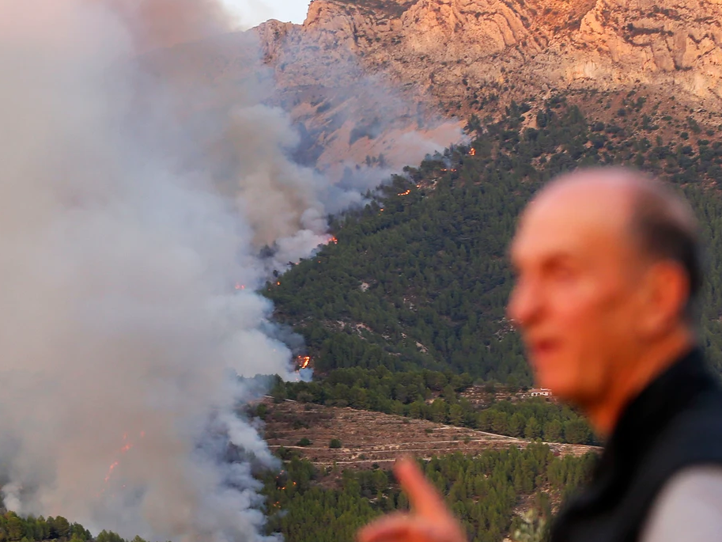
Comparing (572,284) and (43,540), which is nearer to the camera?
(572,284)

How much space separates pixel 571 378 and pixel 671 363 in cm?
16

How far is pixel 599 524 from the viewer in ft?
6.68

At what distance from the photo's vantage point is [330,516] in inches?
2979

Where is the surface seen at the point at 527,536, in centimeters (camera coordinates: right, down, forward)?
(124, 201, 927)

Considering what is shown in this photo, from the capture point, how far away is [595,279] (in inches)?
80.0

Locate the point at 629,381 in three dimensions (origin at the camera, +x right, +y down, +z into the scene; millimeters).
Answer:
(448, 187, 2089)

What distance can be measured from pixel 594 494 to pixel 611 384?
0.19 metres

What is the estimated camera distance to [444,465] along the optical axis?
7697 centimetres

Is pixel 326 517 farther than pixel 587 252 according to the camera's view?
Yes

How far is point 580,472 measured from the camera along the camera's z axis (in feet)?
232

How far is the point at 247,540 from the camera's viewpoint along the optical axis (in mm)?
76973

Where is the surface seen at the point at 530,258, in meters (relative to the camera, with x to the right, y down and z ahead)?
(0.28, -0.02, 2.05)

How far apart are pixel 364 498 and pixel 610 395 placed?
76.0 metres

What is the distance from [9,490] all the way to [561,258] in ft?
260

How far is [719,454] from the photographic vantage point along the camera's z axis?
1824mm

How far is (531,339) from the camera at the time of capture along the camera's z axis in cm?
212

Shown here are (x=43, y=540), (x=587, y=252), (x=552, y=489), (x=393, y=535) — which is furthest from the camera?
(x=552, y=489)

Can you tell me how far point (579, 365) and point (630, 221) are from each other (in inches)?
10.3

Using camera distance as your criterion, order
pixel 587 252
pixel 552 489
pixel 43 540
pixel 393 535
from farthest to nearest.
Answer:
pixel 552 489 > pixel 43 540 > pixel 393 535 > pixel 587 252

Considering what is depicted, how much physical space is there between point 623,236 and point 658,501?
0.43 m

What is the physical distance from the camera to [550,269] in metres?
2.05

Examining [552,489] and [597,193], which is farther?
[552,489]
